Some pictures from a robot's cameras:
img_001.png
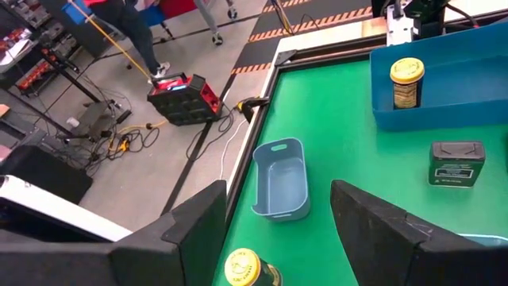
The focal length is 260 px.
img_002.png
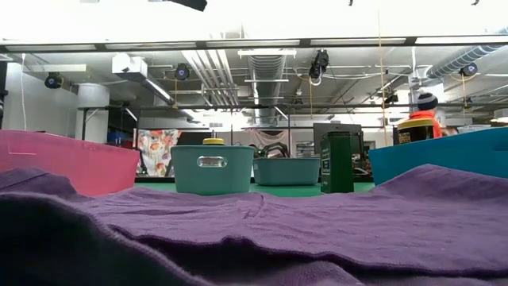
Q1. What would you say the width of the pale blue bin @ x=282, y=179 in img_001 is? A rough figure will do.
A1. ~0.10 m

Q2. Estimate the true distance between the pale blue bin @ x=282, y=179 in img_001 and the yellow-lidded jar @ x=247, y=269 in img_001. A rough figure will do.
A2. ~0.22 m

